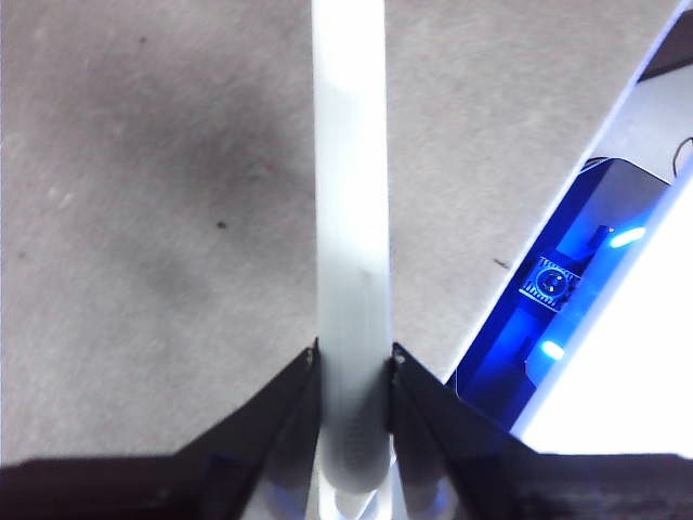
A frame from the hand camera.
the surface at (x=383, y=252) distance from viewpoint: 11.6 centimetres.
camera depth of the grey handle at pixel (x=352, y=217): 11.4 centimetres.
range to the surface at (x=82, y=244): 29.2 centimetres.
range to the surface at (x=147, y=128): 29.0 centimetres.
